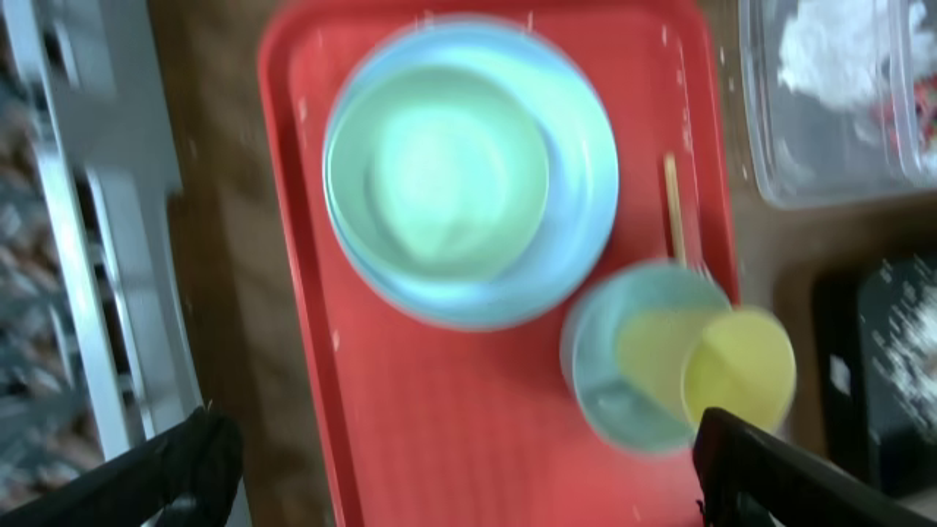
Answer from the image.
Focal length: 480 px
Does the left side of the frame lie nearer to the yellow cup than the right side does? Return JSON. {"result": "no"}
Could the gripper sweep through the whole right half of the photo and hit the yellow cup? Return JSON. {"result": "yes"}
